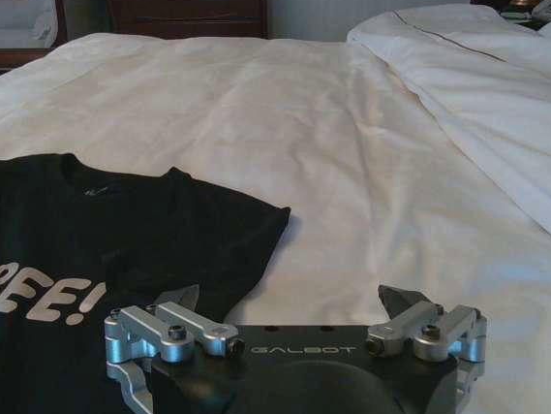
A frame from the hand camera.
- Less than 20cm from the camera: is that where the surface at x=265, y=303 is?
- nope
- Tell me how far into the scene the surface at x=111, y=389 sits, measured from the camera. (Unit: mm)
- 274mm
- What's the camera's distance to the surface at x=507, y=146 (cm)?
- 47.0cm
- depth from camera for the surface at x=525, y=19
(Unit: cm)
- 173.4cm
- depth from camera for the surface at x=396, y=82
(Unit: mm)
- 808mm
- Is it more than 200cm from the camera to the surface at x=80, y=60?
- nope
